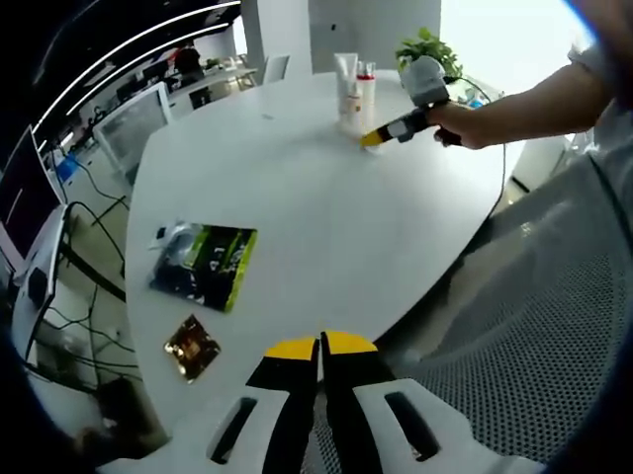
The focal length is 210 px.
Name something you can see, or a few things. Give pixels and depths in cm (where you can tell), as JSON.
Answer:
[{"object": "mesh chair", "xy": [553, 326]}, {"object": "standing products", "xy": [353, 81], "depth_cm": 36.6}, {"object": "green packet", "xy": [207, 263], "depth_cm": 24.4}, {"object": "small brown packet", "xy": [192, 343], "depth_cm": 18.4}, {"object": "potted plant", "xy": [425, 48]}, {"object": "table", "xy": [326, 227], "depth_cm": 27.0}]

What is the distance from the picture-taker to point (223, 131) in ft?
1.653

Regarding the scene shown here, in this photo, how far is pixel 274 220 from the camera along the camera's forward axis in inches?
11.12

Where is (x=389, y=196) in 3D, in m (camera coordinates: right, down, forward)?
(0.104, -0.062, 0.301)

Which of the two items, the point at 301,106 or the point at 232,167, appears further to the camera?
the point at 301,106

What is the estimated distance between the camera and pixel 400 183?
1.044 ft

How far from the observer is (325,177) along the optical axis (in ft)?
1.092

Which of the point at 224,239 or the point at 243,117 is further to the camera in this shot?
the point at 243,117

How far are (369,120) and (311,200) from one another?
0.296m

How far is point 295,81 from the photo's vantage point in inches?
34.01

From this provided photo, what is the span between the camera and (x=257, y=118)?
1.757ft

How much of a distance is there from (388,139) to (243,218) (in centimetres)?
26.2

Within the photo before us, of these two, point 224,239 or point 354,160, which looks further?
point 354,160

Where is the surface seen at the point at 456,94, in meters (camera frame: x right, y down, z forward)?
(0.725, -0.760, 0.746)

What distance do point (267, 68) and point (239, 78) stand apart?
2866 mm

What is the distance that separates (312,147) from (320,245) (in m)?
0.236

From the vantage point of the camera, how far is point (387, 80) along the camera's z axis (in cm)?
86.9

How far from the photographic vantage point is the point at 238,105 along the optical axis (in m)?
0.669
